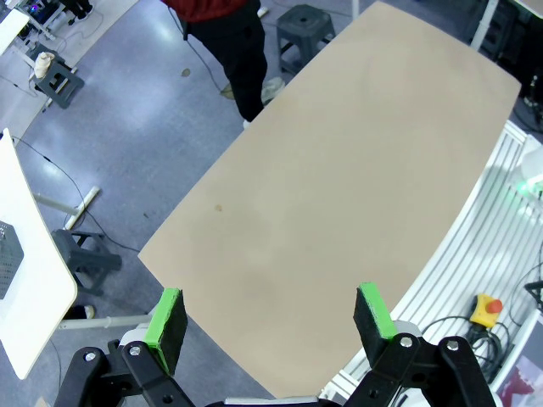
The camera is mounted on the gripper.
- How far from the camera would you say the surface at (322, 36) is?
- 156.3 centimeters.
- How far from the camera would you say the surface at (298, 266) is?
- 71.9 centimeters.
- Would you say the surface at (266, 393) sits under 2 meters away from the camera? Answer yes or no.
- Yes.
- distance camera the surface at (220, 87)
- 202.0 centimeters.
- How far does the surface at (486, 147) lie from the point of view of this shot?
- 69.6 centimeters.
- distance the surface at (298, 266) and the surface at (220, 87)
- 168.3 centimeters.
